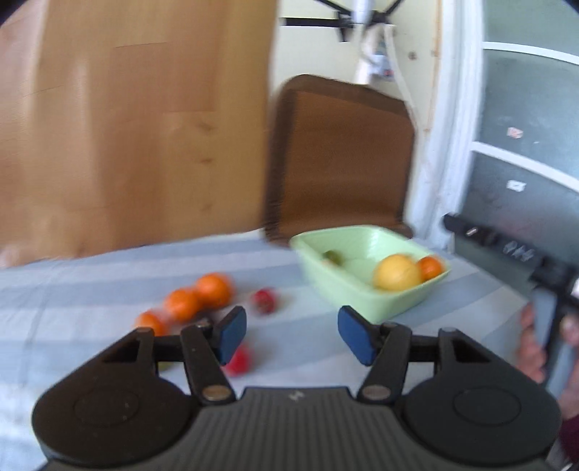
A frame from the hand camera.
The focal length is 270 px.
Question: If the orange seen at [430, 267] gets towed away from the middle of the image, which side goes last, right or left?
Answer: Left.

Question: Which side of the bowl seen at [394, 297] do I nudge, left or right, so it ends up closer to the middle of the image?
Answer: Right.

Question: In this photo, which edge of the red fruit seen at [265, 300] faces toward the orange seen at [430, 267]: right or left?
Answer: Right.

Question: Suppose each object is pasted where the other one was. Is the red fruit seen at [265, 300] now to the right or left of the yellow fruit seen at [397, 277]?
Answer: Right.

